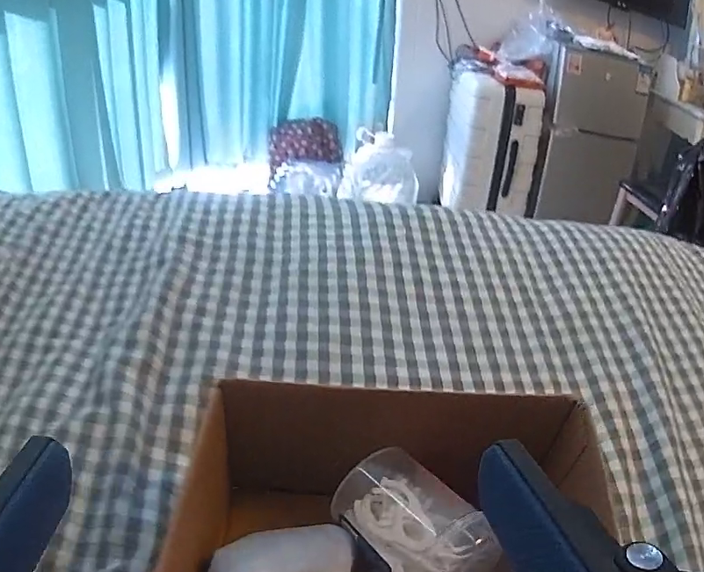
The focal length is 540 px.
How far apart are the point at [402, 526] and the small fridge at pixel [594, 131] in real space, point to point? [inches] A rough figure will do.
roughly 76 in
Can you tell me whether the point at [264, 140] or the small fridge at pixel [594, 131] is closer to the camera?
the small fridge at pixel [594, 131]
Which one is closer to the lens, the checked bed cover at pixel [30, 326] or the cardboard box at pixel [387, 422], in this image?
the cardboard box
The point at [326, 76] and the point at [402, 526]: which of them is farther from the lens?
the point at [326, 76]
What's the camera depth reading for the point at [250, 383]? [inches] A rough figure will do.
roughly 12 in
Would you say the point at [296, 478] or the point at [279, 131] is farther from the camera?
the point at [279, 131]
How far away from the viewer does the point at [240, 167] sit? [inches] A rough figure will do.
roughly 94 in
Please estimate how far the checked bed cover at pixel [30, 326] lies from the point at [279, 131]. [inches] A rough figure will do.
roughly 75 in
